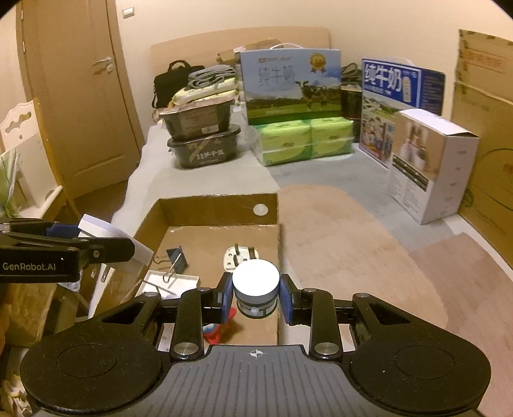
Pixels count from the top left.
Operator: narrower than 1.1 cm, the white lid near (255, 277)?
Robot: no
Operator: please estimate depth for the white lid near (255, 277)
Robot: 13.3 cm
